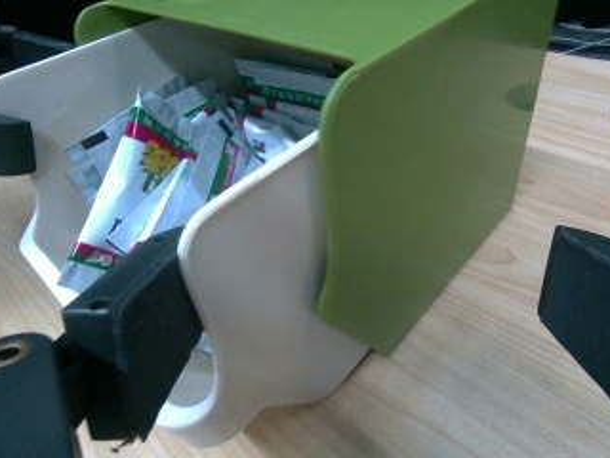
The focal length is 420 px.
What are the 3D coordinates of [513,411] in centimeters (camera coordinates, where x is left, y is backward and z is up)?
(-7.9, -15.2, -6.9)

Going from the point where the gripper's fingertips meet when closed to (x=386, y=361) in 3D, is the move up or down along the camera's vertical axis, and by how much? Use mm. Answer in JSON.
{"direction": "down", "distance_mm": 50}

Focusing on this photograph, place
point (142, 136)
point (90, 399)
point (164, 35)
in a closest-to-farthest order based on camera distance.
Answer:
point (90, 399) → point (142, 136) → point (164, 35)

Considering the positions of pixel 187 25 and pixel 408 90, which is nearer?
pixel 408 90

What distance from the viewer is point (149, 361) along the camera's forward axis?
0.07 m

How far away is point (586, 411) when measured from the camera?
0.480ft

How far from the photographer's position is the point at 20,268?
0.26 meters

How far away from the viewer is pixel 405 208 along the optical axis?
0.427 feet

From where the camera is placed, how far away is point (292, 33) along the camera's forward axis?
0.361 feet

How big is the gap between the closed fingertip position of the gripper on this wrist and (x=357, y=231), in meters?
0.007

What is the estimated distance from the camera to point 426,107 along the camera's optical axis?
0.375 feet

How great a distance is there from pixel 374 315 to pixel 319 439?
0.05 meters

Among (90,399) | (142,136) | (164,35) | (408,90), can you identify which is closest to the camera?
(90,399)

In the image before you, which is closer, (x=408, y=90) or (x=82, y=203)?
(x=408, y=90)

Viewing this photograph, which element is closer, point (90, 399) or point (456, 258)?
point (90, 399)

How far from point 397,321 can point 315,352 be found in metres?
0.04

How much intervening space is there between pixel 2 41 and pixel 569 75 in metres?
0.38

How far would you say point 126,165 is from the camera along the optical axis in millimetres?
162

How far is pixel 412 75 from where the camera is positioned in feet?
0.34

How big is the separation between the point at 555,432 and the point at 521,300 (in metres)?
0.06

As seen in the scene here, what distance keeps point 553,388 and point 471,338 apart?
35 millimetres

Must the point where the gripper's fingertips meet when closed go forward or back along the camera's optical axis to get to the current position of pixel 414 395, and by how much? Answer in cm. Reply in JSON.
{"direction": "forward", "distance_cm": 5.1}

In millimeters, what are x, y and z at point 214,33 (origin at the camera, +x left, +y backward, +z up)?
(42, -197, 92)

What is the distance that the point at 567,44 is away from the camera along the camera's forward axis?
5.386 feet

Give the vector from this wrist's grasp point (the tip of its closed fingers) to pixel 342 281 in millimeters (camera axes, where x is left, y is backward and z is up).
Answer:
(6, -9, -9)

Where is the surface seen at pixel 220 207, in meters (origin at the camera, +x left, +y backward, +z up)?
(0.015, -0.076, 0.004)

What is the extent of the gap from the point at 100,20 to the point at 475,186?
16.7 cm
